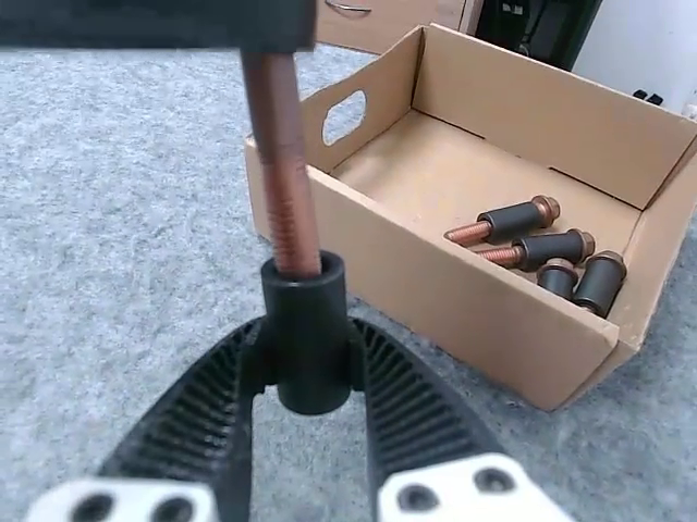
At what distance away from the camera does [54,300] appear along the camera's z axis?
0.845ft

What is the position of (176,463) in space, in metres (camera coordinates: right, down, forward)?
(-0.027, 0.035, 0.083)

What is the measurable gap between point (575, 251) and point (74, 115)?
0.355 metres

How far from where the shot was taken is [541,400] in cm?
22.8

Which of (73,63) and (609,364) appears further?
(73,63)

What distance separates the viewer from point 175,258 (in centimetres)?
27.8

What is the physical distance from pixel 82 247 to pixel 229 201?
3.40 inches

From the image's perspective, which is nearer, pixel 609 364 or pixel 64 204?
pixel 609 364

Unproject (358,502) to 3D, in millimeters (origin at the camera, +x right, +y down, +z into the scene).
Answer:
(7, 100, 200)

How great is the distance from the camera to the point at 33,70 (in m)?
0.413

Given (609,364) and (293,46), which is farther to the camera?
(609,364)

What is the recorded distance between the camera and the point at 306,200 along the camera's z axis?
0.357 ft

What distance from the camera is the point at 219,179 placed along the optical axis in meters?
0.321

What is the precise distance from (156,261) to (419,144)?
0.665 feet

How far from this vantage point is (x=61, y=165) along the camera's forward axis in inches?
12.93

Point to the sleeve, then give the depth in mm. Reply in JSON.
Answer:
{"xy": [307, 332], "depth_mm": 116}

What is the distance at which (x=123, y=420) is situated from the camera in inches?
8.60

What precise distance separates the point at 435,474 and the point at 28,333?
236 mm
